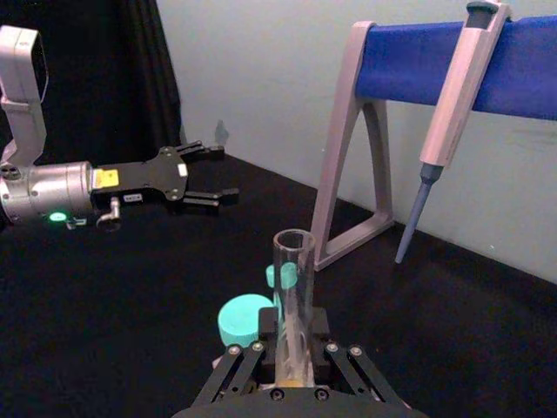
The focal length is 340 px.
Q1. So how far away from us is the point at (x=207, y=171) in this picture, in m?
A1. Looks like 0.741 meters.

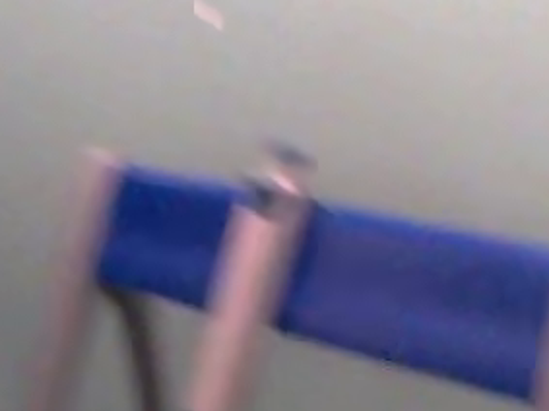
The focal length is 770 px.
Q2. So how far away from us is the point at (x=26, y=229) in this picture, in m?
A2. Looks like 0.634 meters.

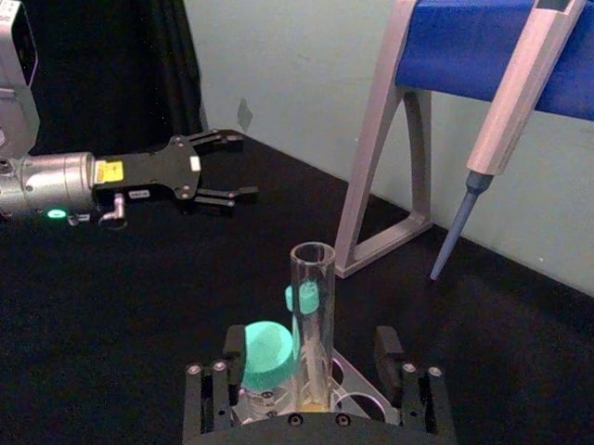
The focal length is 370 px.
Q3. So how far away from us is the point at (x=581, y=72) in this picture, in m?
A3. Looks like 0.222 meters.

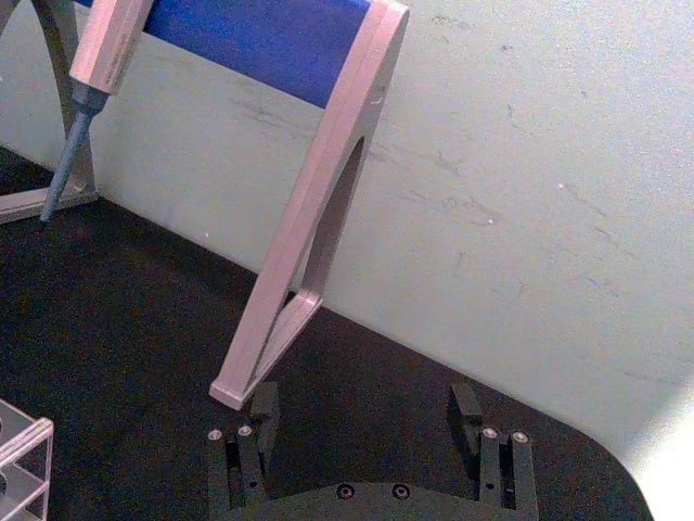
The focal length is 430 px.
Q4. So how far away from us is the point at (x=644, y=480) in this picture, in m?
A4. Looks like 0.427 meters.

